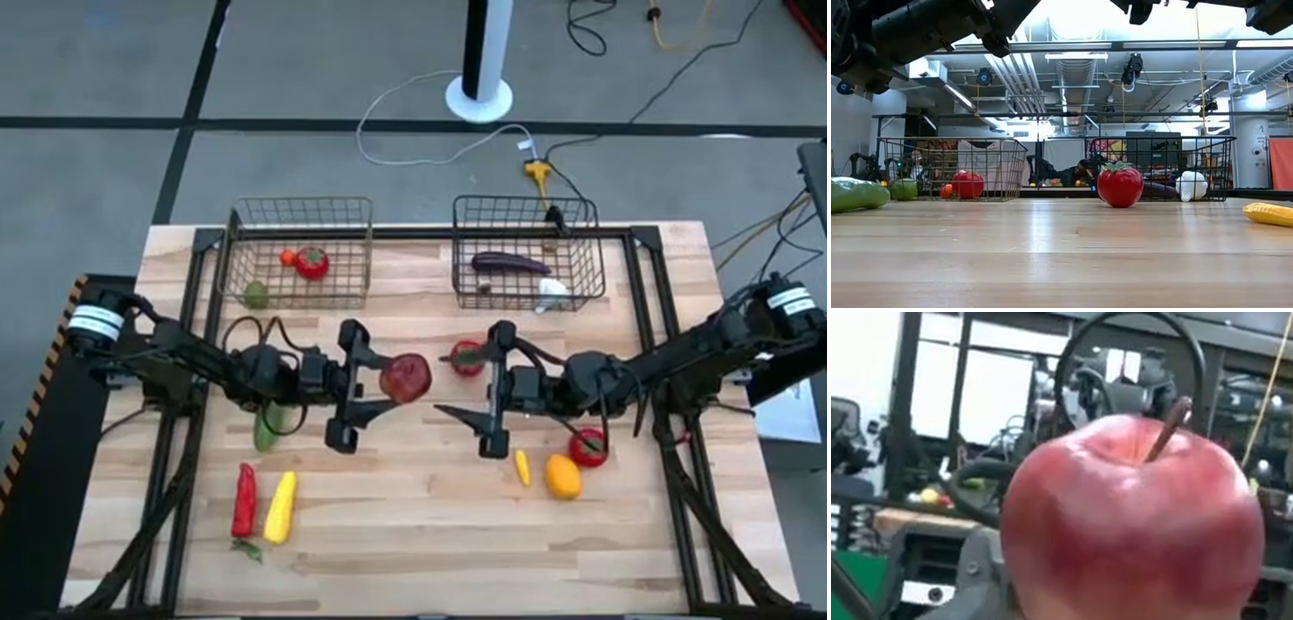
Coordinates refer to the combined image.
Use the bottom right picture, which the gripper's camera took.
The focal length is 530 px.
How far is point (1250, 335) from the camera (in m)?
4.512
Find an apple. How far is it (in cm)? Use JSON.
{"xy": [1134, 547], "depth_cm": 10.9}
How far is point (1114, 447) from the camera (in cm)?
12.5
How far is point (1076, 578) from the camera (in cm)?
11.3
